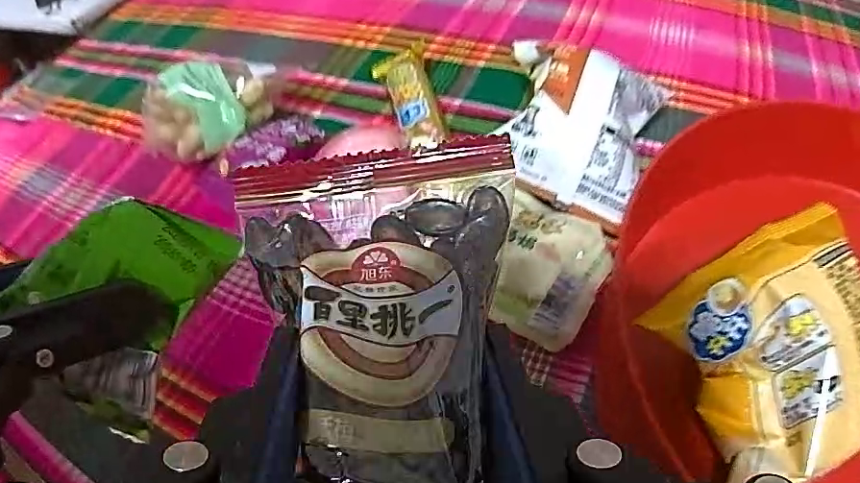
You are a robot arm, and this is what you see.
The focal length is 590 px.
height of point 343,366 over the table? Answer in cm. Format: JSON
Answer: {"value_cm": 10.9}
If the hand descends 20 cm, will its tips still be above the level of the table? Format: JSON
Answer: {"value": false}
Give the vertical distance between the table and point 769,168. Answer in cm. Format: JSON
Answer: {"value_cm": 1.8}
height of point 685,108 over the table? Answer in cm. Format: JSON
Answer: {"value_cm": 0.0}
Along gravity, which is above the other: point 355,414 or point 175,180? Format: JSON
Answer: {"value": "point 355,414"}
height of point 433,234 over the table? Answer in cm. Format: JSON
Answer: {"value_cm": 11.7}
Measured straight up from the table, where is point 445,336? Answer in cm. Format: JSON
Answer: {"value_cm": 11.0}
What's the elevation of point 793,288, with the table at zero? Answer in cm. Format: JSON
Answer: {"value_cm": 6.4}
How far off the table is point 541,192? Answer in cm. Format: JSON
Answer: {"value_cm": 1.7}
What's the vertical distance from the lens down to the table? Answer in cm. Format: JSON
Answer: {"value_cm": 20.6}
